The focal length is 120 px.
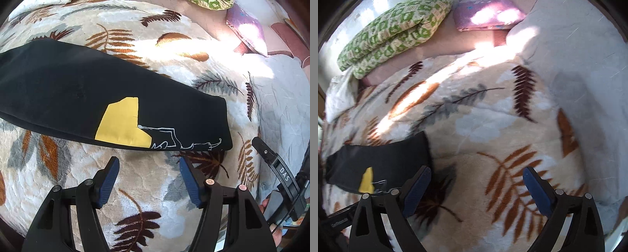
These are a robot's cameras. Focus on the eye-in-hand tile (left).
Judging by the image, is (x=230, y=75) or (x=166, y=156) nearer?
(x=166, y=156)

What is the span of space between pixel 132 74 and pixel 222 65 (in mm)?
288

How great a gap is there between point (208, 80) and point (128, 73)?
172 mm

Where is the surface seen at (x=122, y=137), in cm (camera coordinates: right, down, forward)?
(-2.9, 1.1, 12.8)

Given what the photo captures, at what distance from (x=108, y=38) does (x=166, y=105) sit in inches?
6.73

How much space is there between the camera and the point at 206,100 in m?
0.179

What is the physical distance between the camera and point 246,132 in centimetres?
23.6

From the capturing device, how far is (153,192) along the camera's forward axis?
0.133m

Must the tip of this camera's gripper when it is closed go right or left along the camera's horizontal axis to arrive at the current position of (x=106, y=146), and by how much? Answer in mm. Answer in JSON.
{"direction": "left", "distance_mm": 49}

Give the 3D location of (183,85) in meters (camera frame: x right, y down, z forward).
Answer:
(0.054, -0.065, 0.174)

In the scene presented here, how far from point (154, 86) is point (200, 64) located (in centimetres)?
15.8

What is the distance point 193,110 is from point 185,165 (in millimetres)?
97

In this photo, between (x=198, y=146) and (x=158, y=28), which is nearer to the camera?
(x=198, y=146)

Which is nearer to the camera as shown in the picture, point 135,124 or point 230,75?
point 135,124

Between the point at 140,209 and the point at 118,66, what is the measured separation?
0.189 meters

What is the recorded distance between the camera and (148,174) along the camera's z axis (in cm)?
13.8

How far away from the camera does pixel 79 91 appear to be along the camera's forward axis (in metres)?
0.123

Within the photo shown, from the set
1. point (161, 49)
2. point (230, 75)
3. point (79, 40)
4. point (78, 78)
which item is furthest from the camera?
point (230, 75)

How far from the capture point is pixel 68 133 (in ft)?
0.370

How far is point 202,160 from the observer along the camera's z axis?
17.0 centimetres

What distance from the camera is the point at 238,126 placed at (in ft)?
0.741

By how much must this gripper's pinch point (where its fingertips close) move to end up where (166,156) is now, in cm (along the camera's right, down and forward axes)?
(2.3, 0.4, 2.2)

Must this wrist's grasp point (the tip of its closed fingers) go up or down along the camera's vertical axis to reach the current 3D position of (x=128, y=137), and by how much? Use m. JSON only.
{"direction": "up", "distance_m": 0.023}

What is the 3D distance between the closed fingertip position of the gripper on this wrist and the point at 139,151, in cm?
1.8

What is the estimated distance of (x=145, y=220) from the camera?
0.118 m

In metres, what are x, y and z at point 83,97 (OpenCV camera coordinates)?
(-0.078, -0.036, 0.124)

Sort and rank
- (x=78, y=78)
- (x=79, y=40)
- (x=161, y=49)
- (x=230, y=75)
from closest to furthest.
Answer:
1. (x=78, y=78)
2. (x=79, y=40)
3. (x=161, y=49)
4. (x=230, y=75)
